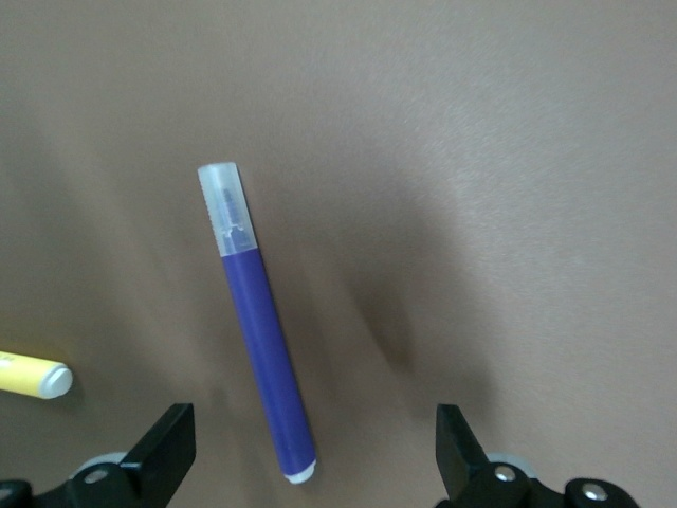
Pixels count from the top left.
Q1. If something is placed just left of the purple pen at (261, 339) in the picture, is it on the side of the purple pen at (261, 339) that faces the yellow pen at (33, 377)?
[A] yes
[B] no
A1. [A] yes

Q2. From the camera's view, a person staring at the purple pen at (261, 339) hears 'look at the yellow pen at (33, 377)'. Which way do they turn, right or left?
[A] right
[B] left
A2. [B] left

